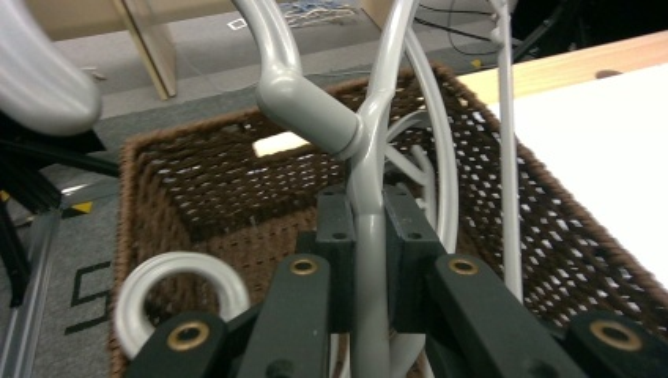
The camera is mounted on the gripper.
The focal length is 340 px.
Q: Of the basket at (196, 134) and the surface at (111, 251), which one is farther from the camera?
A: The surface at (111, 251).
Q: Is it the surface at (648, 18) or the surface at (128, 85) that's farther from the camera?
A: The surface at (128, 85).
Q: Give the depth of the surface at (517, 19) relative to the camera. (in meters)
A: 1.52 meters.
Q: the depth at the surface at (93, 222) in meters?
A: 1.23 meters.
